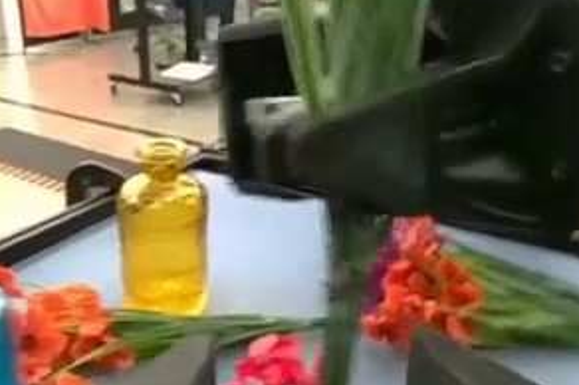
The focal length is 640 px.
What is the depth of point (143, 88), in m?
4.646
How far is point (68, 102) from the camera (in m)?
4.295
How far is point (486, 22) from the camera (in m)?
0.153
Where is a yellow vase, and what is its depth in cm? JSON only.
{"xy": [163, 195], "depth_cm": 43.6}
